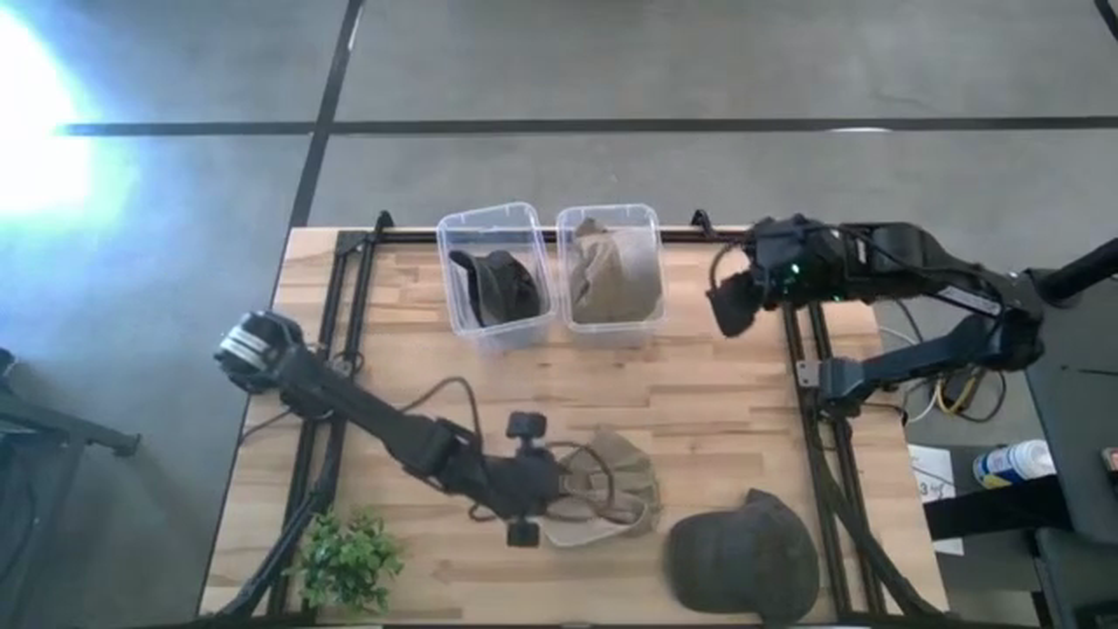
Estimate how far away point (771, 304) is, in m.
0.712
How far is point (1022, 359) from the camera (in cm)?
67.0
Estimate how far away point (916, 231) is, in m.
0.585
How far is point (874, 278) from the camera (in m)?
0.580
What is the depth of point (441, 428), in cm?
68.9
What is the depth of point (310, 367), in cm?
64.4
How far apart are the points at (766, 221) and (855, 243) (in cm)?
12.2
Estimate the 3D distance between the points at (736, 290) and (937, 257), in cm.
20.9
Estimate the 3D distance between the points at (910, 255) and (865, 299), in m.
0.084
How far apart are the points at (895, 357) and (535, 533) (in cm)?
58.8
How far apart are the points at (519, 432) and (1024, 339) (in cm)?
64.1
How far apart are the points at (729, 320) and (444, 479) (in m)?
0.398
